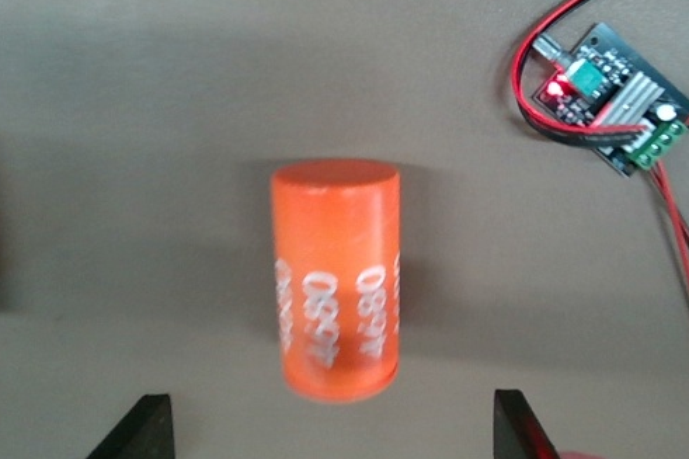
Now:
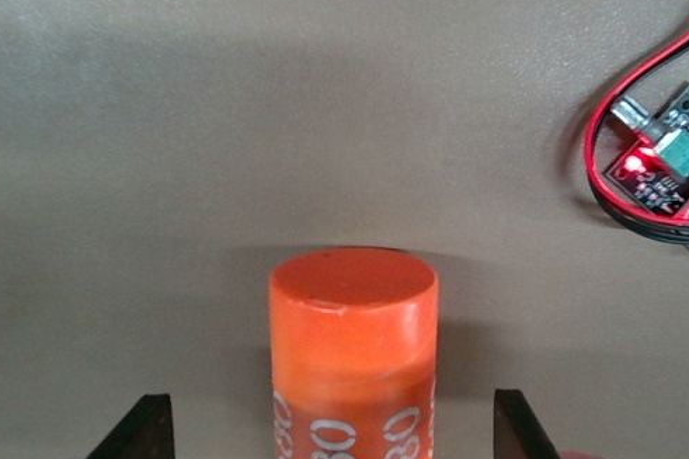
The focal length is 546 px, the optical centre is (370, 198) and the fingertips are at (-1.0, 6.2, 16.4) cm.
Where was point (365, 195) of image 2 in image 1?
[345, 118]
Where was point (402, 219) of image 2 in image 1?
[374, 136]
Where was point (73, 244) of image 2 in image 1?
[118, 161]
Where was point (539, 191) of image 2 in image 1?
[481, 112]
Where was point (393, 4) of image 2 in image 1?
out of view
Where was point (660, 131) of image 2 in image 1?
[569, 60]
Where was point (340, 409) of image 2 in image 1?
[325, 265]
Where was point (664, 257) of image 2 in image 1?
[581, 163]
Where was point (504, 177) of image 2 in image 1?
[454, 101]
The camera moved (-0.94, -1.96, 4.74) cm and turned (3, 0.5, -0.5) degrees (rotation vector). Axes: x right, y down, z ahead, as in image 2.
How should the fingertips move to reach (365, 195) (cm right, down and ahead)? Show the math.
In image 1: (345, 118)
Lens distortion: small
Without the rotation = (345, 118) rotated by (-3, -0.5, 0.5) degrees = (341, 147)
Parallax in y = 147 - 195 = -48 px
Pixels from centre = 147 - 198 = -51 px
Depth = (focal length · move down - pixels from centre · move ahead) / parallax = (546 · (-1.96) - (-51) · 4.74) / (-48) = (-1070.16 - (-241.74)) / (-48) = -828.42 / (-48) = 17.3 cm
Right of the camera = (x - centre x) · depth / focal length = (365 - 370) · 17.3 / 546 = -0.2 cm
Down from the camera = (y - centre y) · depth / focal length = (195 - 198) · 17.3 / 546 = -0.1 cm
From the fingertips = (right, down, depth) - fingertips = (-0.2, -0.1, 17.3) - (-1.0, 6.2, 16.4) = (0.8, -6.3, 0.9) cm
Between the fingers? no
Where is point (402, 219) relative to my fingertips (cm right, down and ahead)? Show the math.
In image 1: (374, 136)
Lens distortion: small
Without the rotation = (374, 136) rotated by (-3, -0.5, 0.5) degrees = (370, 165)
Parallax in y = 165 - 219 = -54 px
Pixels from centre = 165 - 198 = -33 px
Depth = (focal length · move down - pixels from centre · move ahead) / parallax = (546 · (-1.96) - (-33) · 4.74) / (-54) = (-1070.16 - (-156.42)) / (-54) = -913.74 / (-54) = 16.9 cm
Right of the camera = (x - centre x) · depth / focal length = (402 - 370) · 16.9 / 546 = 1.0 cm
Down from the camera = (y - centre y) · depth / focal length = (219 - 198) · 16.9 / 546 = 0.6 cm
From the fingertips = (right, down, depth) - fingertips = (1.0, 0.6, 16.9) - (-1.0, 6.2, 16.4) = (2.0, -5.6, 0.5) cm
Between the fingers? no
